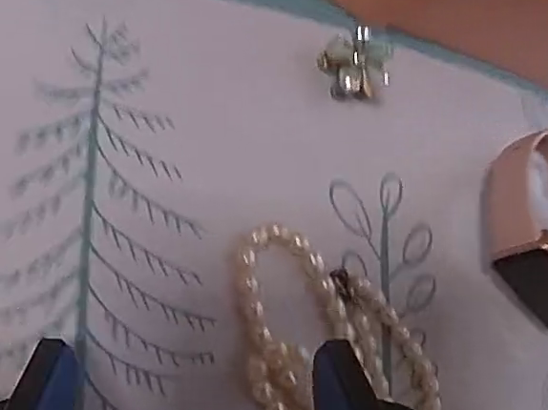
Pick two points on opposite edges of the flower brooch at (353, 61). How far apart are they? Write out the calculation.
Physical size: about 2.3 cm
Edges: (339, 36), (376, 100)
Apparent size = sqrt((376 - 339)^2 + (100 - 36)^2) = 74 px
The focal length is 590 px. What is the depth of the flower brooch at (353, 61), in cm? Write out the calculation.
Depth = focal length * physical size / apparent size = 590 * 2.3 / 74 = 18.3 cm
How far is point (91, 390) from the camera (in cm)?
12.7
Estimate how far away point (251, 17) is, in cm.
17.2
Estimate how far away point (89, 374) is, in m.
0.128
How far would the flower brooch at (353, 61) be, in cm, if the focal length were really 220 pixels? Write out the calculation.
Depth = focal length * physical size / apparent size = 220 * 2.3 / 74 = 6.8 cm
